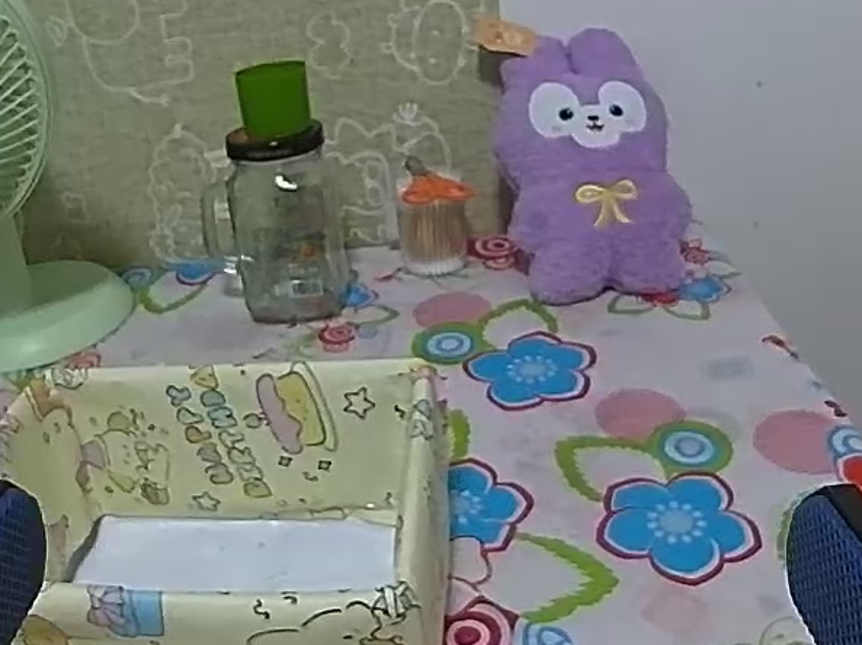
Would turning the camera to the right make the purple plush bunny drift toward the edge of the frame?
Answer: No
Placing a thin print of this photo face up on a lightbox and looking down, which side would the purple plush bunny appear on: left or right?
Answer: Right
